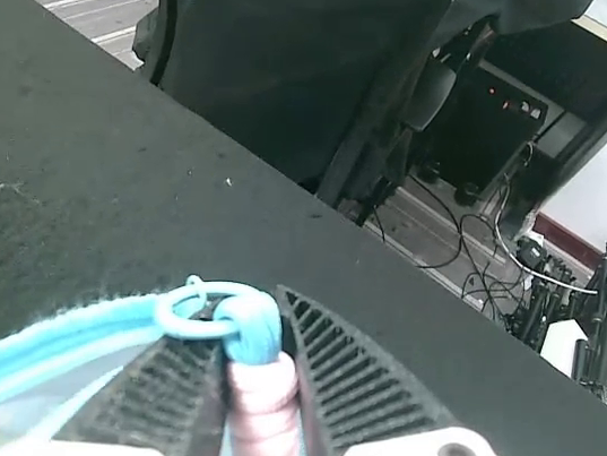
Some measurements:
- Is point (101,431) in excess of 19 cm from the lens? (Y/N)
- N
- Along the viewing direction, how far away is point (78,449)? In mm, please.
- About 75 mm
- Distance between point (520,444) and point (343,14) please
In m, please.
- About 0.470 m
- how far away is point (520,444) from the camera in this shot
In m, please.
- About 0.405 m
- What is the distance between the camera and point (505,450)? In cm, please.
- About 39.7 cm
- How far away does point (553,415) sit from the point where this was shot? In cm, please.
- About 42.9 cm
